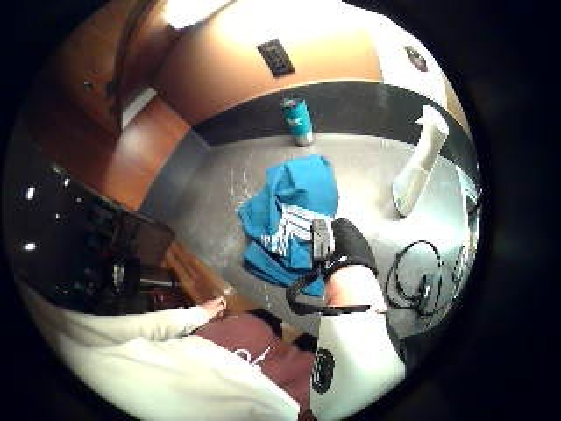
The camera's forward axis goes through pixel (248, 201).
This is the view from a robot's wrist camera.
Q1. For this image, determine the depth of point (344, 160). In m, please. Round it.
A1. 0.36 m

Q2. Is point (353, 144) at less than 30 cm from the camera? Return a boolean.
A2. False

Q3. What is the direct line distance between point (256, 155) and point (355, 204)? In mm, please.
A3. 426 mm

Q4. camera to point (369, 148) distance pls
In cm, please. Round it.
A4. 32 cm

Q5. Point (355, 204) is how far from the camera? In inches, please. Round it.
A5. 12 in

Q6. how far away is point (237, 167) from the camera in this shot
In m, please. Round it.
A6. 0.61 m

